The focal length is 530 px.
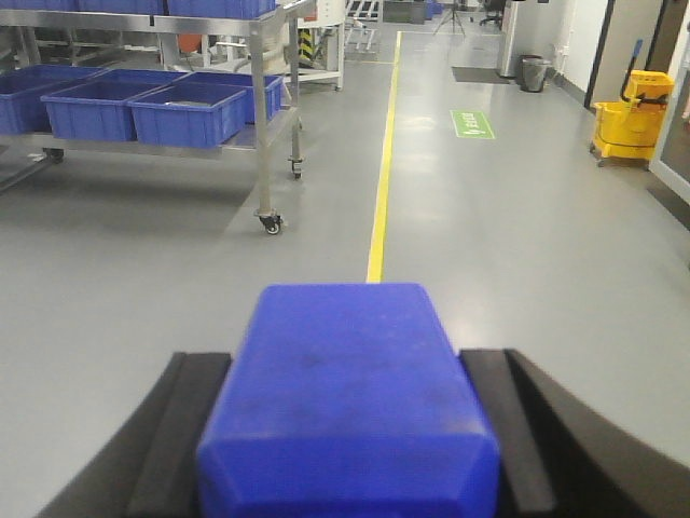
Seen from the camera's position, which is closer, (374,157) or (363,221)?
(363,221)

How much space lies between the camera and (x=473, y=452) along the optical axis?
0.240ft

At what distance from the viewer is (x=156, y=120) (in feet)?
6.70

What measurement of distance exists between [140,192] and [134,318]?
1.06 m

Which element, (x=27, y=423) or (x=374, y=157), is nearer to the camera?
(x=27, y=423)

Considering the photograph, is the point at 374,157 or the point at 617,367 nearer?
the point at 617,367

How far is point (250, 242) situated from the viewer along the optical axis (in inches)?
86.03

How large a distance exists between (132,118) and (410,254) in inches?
47.79

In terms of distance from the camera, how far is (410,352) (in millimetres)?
96

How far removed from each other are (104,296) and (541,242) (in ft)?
5.63

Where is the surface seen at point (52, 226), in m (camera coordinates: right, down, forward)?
(-1.240, -0.062, 2.283)

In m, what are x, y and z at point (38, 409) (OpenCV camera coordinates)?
(-0.787, 0.435, 1.382)

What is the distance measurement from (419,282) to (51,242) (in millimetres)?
1479

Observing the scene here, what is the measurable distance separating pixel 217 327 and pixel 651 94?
100.26 inches

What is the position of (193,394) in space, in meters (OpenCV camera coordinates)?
(-0.026, 0.027, 0.093)

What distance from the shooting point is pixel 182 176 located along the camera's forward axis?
2795mm

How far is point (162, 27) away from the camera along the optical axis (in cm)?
196.0

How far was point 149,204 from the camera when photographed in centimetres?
248.9

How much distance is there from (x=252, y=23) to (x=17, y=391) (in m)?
1.38

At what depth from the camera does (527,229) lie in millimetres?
2361

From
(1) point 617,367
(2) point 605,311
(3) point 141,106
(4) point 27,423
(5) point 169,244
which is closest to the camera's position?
(4) point 27,423

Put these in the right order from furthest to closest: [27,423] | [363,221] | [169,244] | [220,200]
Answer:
[220,200] → [363,221] → [169,244] → [27,423]

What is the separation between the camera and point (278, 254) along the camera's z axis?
2.11m
